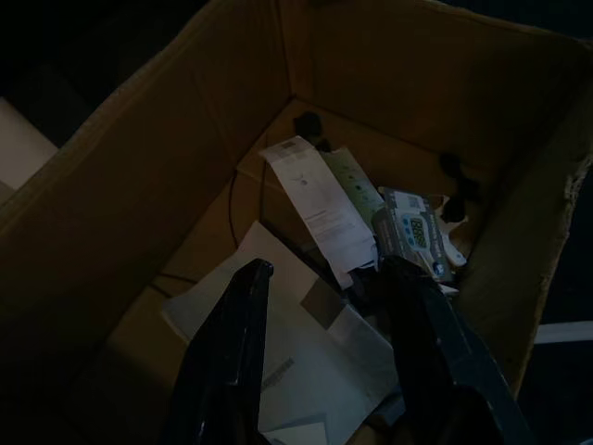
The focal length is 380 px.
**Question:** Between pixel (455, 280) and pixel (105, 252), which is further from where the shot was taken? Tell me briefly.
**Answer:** My answer is pixel (455, 280).

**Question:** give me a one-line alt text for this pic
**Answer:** Dim view of a dark two-fingered gripper reaching into a box of papers and small packages.

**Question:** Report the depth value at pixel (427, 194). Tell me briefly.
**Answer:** About 16.2 inches.

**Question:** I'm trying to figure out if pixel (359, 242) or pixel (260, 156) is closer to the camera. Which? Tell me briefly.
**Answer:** It looks like pixel (359, 242) is nearer.

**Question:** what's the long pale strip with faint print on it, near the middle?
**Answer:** looks like a paper slip or label

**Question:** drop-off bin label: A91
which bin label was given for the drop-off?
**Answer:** A91

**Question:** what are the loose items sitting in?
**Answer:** They're in the bottom of an open cardboard box.

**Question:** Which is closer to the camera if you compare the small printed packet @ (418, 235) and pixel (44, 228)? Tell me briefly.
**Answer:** Pixel (44, 228) is closest.

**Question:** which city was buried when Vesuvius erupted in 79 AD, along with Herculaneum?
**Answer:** Pompeii

